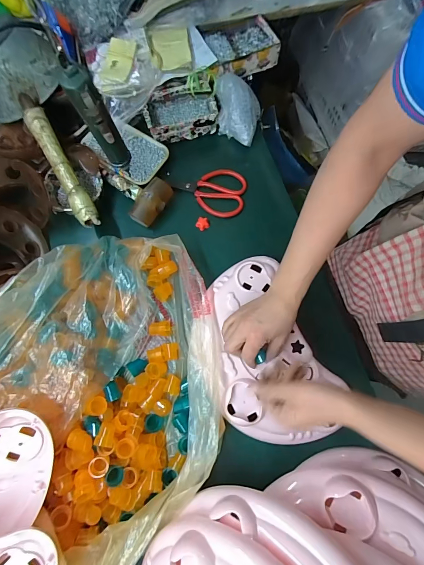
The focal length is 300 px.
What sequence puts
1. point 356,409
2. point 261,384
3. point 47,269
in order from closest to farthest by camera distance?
point 356,409 → point 261,384 → point 47,269

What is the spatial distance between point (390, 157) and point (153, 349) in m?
0.45

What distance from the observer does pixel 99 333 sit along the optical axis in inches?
21.22

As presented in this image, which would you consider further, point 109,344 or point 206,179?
point 206,179

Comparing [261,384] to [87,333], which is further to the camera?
[87,333]

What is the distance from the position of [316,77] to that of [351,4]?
0.30m

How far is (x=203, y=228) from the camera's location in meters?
0.61

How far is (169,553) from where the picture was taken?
0.39 metres

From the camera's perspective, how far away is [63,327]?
50.6cm

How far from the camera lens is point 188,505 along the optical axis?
432 mm

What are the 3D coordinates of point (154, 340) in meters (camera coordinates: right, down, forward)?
(-0.107, 0.108, 0.564)

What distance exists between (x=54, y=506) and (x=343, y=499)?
41.6cm

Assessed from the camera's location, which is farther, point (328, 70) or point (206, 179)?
point (328, 70)

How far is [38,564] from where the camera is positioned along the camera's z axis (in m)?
0.40

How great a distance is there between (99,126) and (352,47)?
0.80 meters

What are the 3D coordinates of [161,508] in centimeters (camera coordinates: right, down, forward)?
(-7.2, 32.0, 42.8)

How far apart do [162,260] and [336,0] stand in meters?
0.76

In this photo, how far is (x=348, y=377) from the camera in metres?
0.56

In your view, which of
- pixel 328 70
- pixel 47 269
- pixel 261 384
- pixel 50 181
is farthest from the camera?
pixel 328 70

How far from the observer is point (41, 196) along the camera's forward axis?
0.58 meters

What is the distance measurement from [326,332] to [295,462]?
246 millimetres

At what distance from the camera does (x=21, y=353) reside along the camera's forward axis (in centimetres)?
47.0

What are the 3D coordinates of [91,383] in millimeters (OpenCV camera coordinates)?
(-196, 164, 492)
